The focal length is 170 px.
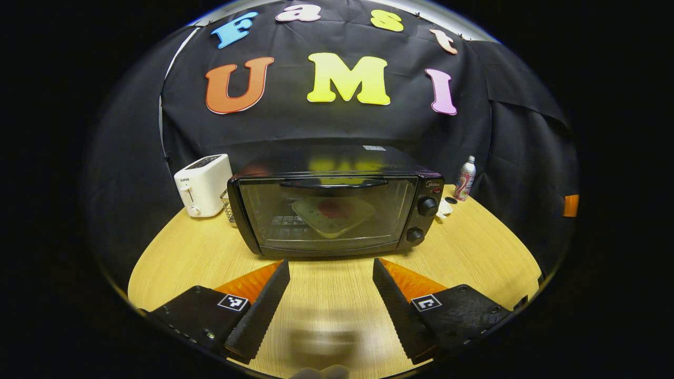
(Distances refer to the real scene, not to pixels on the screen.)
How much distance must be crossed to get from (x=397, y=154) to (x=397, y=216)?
0.154m

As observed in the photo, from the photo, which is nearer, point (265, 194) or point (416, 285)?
point (416, 285)

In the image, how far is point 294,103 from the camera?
51.4 cm

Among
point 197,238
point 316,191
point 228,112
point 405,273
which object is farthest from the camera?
point 228,112

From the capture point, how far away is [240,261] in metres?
0.263

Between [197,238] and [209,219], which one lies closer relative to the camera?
[197,238]

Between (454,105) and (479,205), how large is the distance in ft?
1.794

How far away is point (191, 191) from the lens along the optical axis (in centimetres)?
31.6

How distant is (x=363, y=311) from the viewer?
18.9 centimetres

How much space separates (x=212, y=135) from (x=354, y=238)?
659 millimetres

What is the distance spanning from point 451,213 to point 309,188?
439mm

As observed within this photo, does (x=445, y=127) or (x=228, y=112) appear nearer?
(x=228, y=112)

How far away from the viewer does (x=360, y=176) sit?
0.206 m

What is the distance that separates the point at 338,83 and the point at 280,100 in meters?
0.230

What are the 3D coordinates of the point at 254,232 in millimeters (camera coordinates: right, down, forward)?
(-129, 71, 239)

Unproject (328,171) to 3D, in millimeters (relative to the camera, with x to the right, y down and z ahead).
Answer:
(-9, -32, 213)

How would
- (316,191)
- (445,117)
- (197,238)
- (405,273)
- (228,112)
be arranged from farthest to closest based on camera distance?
1. (445,117)
2. (228,112)
3. (197,238)
4. (316,191)
5. (405,273)

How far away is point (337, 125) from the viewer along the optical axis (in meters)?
0.571

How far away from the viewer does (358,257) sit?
294mm

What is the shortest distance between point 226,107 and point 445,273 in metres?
0.867

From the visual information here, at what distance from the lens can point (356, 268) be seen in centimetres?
27.0

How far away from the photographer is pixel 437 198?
22.4cm

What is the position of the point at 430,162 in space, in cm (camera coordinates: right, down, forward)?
(44.1, -16.6, 68.4)
